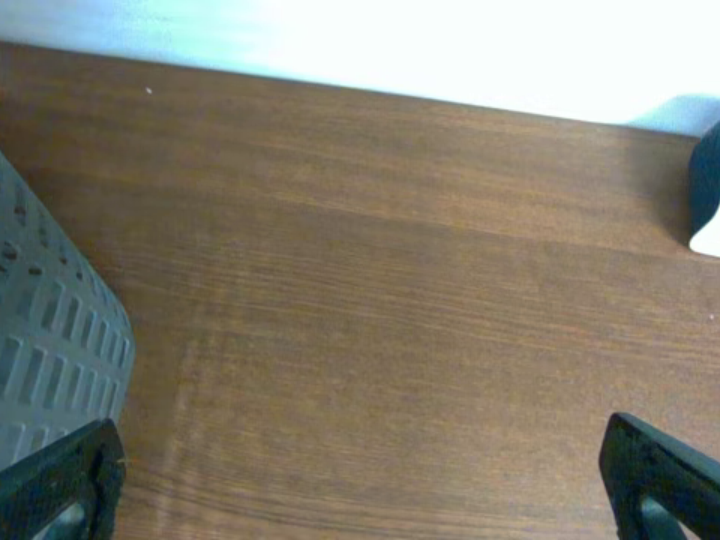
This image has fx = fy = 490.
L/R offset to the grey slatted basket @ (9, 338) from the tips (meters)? left 0.163
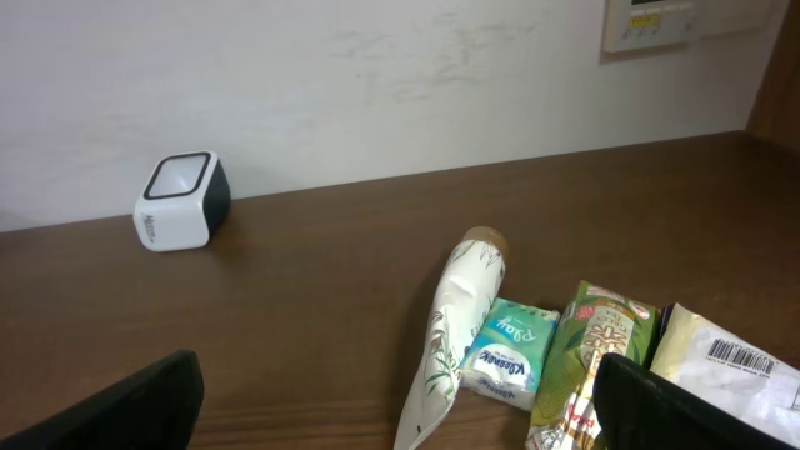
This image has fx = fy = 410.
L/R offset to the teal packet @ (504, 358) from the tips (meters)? right 0.070
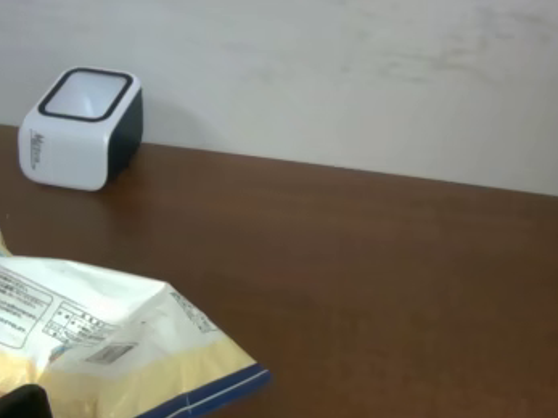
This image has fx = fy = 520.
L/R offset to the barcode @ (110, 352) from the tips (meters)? left 0.096
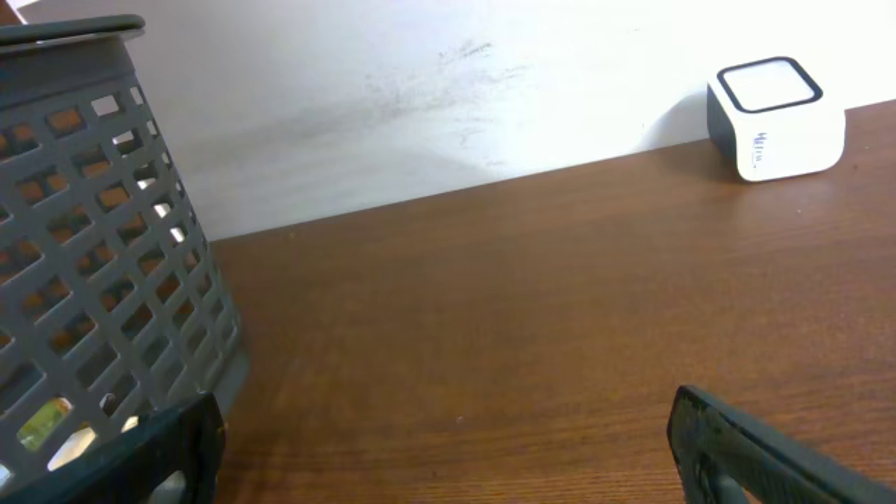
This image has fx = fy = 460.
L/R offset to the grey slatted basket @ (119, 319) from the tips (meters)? left 0.196
